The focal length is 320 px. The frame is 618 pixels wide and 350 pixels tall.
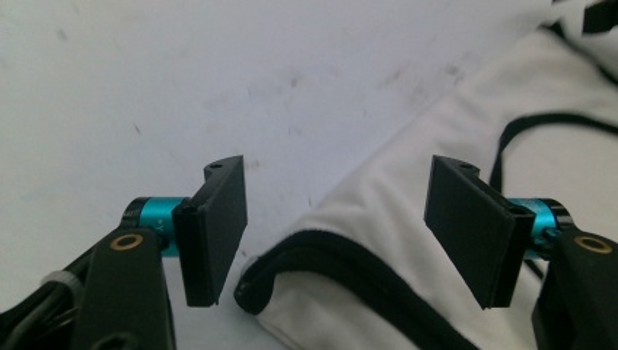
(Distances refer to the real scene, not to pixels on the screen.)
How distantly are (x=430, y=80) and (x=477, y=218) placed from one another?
0.17m

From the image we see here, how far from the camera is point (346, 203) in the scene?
0.15 metres

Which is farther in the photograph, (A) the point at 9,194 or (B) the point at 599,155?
(B) the point at 599,155

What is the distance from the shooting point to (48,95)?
0.17 meters

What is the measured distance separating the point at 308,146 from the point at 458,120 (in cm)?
10.3

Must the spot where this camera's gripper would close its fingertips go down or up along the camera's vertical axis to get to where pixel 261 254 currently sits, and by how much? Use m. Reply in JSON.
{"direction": "down", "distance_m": 0.025}

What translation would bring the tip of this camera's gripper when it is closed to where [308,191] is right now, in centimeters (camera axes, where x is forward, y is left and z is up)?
(4.0, 1.0, -0.1)

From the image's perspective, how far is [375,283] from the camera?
121mm

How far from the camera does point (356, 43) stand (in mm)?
242

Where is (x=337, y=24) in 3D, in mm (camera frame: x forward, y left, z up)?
(255, -23, 122)

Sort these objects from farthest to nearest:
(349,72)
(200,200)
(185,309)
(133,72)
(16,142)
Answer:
(349,72) → (133,72) → (16,142) → (185,309) → (200,200)

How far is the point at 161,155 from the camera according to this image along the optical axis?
6.05 inches

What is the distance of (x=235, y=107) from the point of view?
0.18 meters

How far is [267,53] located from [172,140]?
0.317ft

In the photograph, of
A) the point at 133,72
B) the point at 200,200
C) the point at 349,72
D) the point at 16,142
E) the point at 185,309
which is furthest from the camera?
the point at 349,72

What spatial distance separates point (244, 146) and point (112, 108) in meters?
0.07

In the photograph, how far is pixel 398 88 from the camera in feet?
0.70

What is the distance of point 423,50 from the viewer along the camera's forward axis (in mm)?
250

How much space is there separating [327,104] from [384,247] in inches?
3.73

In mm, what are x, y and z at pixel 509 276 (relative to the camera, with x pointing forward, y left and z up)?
(74, -47, -24)

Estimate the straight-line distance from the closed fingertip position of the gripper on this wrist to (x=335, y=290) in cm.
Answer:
4.0

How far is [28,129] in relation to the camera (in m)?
0.15

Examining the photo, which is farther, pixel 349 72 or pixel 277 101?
pixel 349 72

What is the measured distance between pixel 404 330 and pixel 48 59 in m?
0.24

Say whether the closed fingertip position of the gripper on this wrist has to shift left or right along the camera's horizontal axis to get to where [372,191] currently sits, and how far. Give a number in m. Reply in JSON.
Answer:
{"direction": "right", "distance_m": 0.022}

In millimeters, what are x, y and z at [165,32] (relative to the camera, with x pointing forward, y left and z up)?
(215, 98, 97)

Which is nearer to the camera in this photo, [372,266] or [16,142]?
[372,266]
